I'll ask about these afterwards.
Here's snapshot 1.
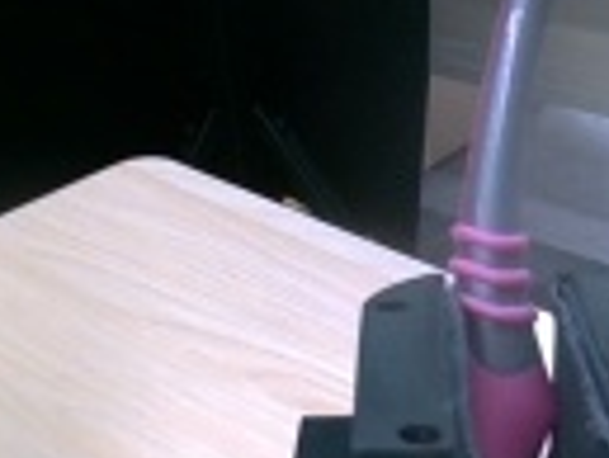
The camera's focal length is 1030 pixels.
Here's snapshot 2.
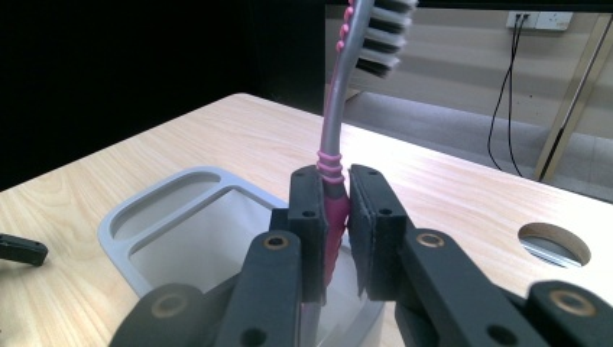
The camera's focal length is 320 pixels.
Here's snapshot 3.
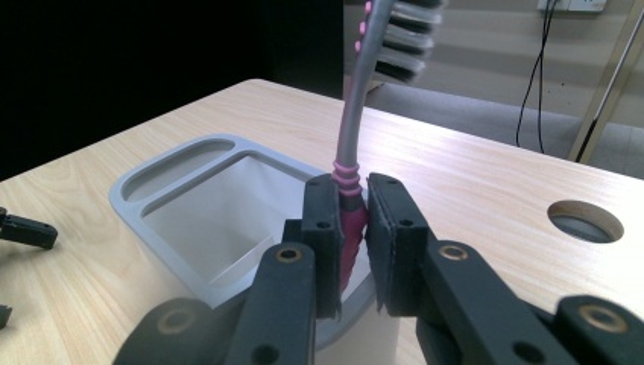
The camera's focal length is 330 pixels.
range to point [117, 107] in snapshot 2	0.9 m
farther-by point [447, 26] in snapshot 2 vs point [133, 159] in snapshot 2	0.8 m
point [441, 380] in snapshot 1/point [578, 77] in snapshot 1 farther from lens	point [578, 77] in snapshot 1
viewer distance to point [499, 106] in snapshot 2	1.2 m
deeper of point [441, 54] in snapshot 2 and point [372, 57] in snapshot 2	point [441, 54] in snapshot 2
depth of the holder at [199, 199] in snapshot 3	0.2 m
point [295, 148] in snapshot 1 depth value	1.4 m
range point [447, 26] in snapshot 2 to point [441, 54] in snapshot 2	0.1 m
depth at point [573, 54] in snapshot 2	1.0 m
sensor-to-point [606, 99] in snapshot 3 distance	1.1 m
